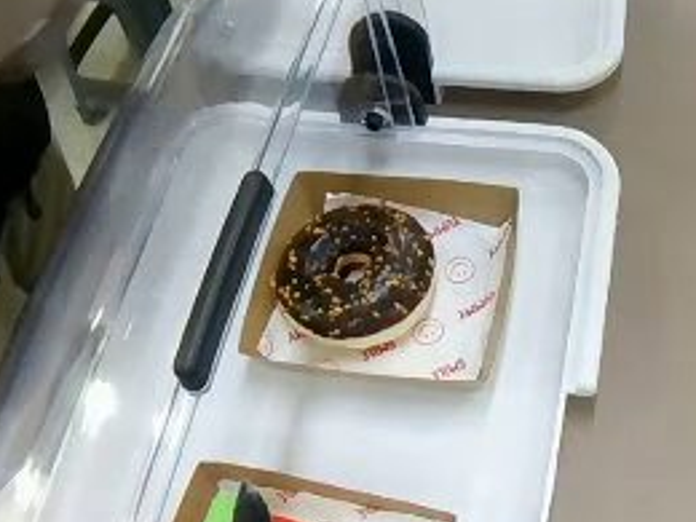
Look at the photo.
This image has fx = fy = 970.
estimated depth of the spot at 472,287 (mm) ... 559
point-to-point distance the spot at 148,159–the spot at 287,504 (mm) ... 249
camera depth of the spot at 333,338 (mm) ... 539
